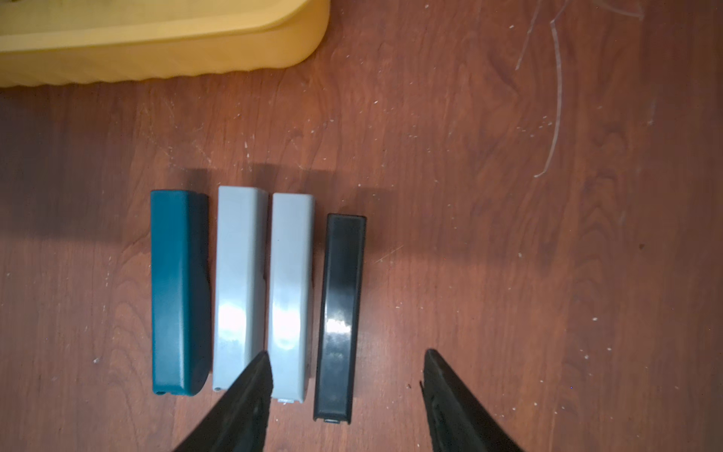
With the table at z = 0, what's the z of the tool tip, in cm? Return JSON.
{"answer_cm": 10.7}

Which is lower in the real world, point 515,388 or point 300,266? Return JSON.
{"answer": "point 515,388"}

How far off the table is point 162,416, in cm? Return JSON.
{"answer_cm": 0.0}

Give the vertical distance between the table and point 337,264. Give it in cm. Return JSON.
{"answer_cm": 3.7}

